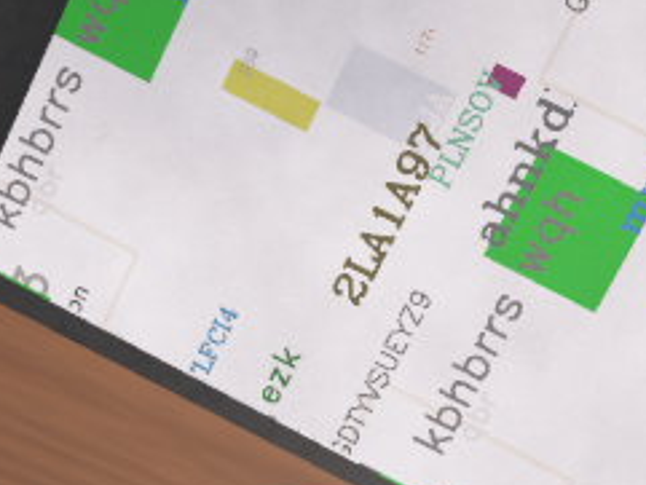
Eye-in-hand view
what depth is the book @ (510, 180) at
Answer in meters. around 0.230 m
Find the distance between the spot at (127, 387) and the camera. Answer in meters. around 0.282 m
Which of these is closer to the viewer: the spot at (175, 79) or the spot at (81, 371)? the spot at (175, 79)
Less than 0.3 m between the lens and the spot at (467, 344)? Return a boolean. true
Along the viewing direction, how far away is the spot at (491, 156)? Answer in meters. around 0.230 m
